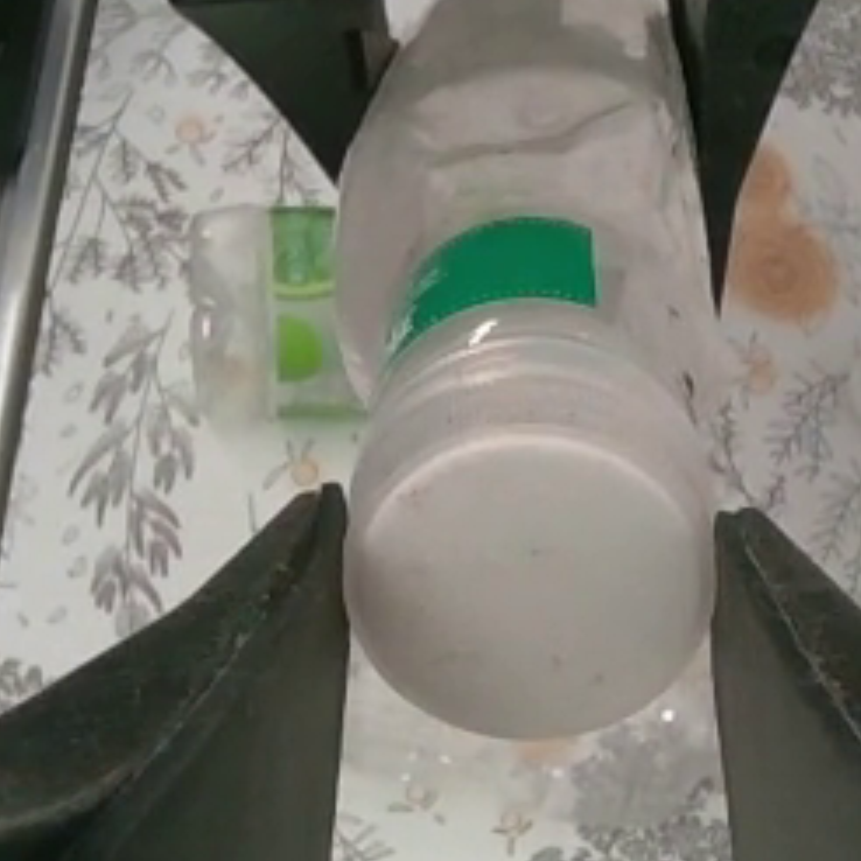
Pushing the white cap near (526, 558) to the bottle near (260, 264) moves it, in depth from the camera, farther
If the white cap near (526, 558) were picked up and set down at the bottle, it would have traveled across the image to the left.
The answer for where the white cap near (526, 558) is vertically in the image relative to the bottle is down.
